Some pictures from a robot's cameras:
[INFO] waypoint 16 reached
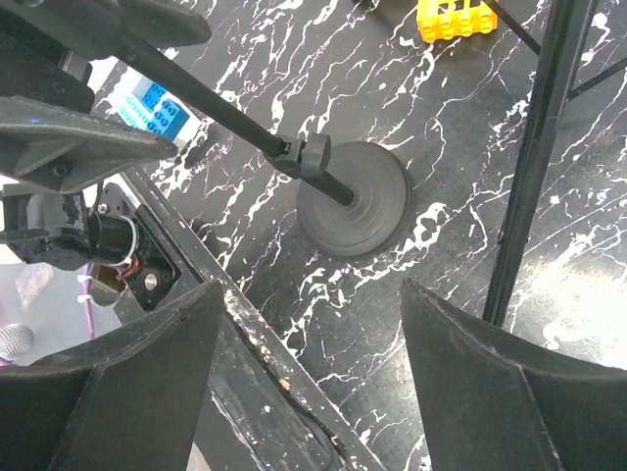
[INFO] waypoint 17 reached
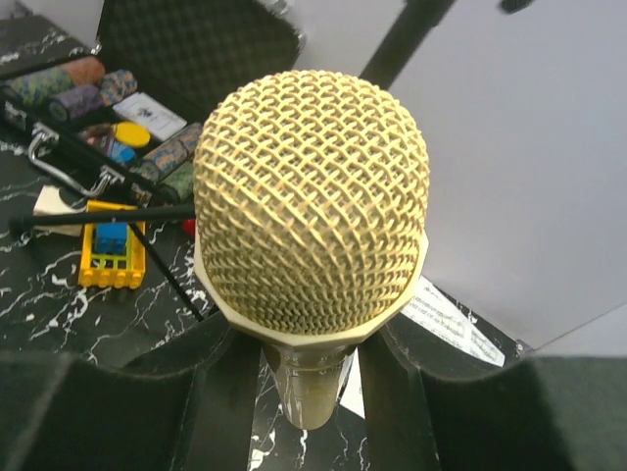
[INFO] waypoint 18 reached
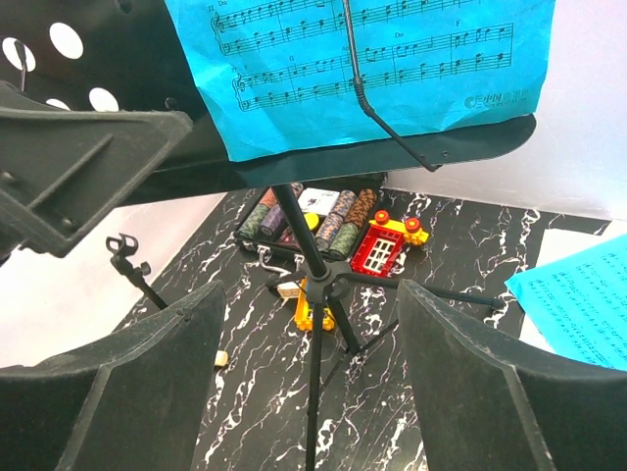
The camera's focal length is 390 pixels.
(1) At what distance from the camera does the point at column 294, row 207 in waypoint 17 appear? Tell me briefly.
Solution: Close to 6.4 centimeters.
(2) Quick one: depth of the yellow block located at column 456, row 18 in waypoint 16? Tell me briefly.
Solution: 32.9 centimeters from the camera.
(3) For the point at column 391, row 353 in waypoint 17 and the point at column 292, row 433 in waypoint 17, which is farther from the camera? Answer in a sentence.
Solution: I think the point at column 292, row 433 in waypoint 17.
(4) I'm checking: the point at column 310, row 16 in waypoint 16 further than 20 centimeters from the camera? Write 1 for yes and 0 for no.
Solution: 1
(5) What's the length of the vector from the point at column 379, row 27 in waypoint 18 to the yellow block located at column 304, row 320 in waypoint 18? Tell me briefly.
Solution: About 53.6 centimeters, straight-line.
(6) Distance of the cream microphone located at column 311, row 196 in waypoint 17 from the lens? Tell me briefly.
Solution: Depth: 6.4 centimeters.
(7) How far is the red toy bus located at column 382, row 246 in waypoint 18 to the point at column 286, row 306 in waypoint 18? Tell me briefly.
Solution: roughly 22.2 centimeters
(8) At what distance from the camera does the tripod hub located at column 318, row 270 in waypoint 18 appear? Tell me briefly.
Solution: Somewhere near 45.5 centimeters.
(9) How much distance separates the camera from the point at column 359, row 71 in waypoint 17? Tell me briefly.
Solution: About 59.1 centimeters from the camera.
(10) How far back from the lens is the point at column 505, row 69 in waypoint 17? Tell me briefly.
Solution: Estimated at 53.6 centimeters.
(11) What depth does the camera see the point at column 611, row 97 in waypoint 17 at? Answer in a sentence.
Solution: It's 51.9 centimeters away.
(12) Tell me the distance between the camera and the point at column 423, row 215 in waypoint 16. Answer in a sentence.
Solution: It's 34.2 centimeters away.
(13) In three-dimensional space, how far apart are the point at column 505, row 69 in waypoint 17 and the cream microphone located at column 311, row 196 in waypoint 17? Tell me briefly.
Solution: About 59.2 centimeters.
